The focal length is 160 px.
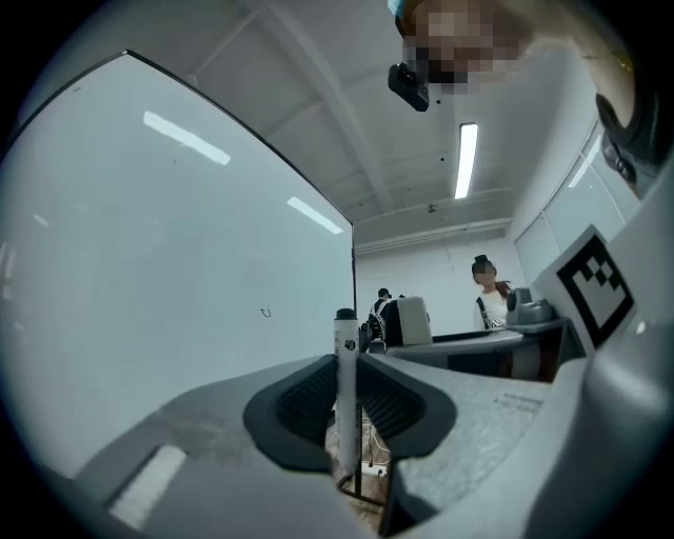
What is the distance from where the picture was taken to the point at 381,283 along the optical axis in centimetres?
392.2

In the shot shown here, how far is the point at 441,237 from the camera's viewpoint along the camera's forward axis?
10.456 ft

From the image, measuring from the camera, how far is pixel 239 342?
1.020ft

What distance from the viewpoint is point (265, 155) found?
46.6cm

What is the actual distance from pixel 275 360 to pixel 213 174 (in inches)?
20.39

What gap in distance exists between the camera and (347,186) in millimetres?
3503

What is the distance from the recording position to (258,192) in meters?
0.43

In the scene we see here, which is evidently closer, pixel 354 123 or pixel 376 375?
pixel 376 375

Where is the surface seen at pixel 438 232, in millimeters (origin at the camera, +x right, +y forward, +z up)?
(2211, 3146, 866)

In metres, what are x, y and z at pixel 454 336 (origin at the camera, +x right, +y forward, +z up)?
(0.117, 0.133, -0.066)

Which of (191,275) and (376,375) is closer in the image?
(376,375)

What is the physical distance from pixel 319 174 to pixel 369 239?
202.3 centimetres

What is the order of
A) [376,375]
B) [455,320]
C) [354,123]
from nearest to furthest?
[376,375]
[354,123]
[455,320]

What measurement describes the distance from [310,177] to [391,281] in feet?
10.32

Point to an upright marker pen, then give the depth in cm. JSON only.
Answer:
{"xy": [345, 396], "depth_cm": 9.6}

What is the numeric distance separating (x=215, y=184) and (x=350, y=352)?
0.47m

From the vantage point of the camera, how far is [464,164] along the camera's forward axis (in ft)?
5.25

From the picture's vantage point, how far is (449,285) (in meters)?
3.10
